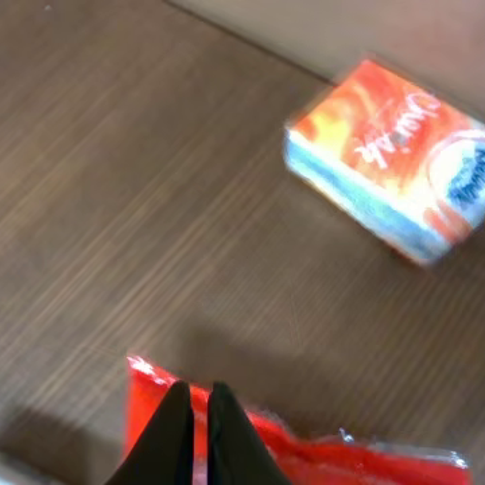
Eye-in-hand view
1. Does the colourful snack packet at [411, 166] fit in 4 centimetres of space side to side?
no
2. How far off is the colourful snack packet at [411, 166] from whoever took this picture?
Maybe 6.3 inches.
